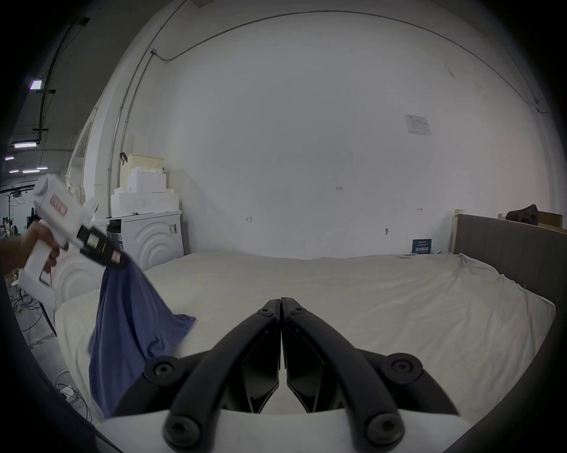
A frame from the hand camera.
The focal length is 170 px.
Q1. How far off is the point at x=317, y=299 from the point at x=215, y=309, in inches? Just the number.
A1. 14.5

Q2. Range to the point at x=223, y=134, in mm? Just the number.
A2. 1180

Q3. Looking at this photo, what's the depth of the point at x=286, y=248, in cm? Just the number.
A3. 117.8

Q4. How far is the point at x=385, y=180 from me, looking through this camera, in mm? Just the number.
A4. 970

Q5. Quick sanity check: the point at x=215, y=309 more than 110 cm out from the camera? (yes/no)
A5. no

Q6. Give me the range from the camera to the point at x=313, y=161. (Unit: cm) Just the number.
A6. 106.3

